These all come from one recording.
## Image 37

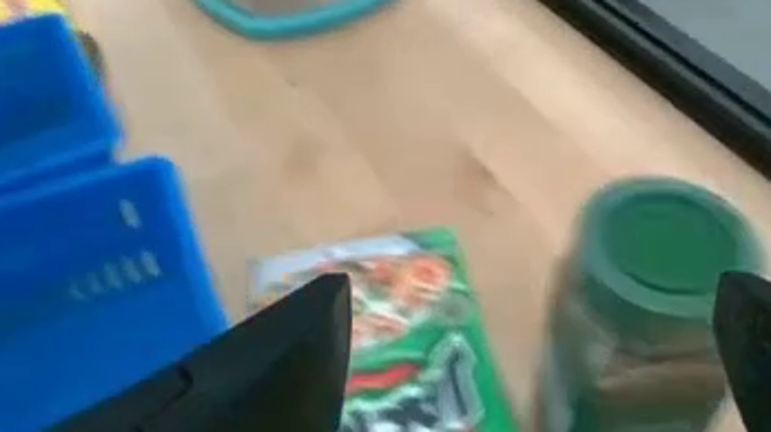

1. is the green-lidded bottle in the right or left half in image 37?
right
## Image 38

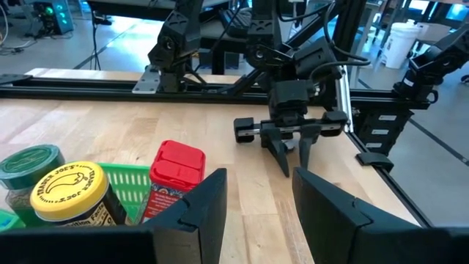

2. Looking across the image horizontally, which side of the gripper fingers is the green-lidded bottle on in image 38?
left
